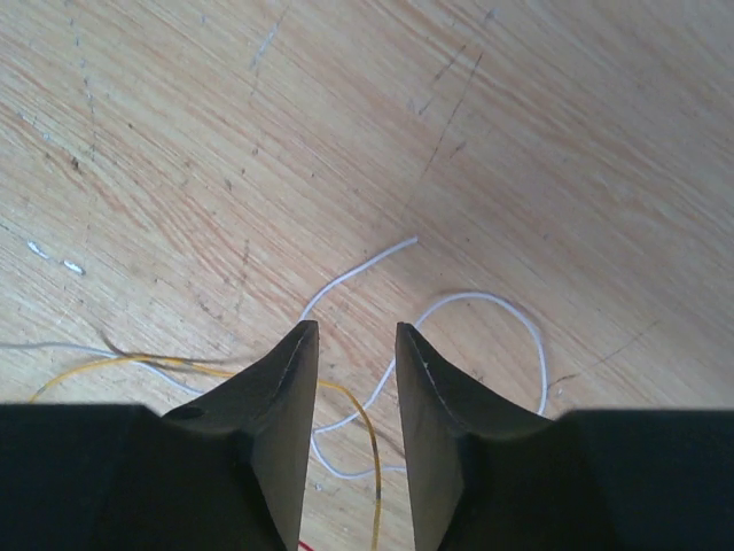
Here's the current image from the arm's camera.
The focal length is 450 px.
range to the surface at column 669, row 336:
0.208 m.
the surface at column 23, row 56 z distance from camera:
0.165 m.
the surface at column 600, row 180 range from camera:
0.189 m.
distance camera to the surface at column 52, row 184:
0.176 m.
the surface at column 350, row 62 distance to camera:
0.172 m.
the surface at column 616, row 154 camera distance:
0.187 m.
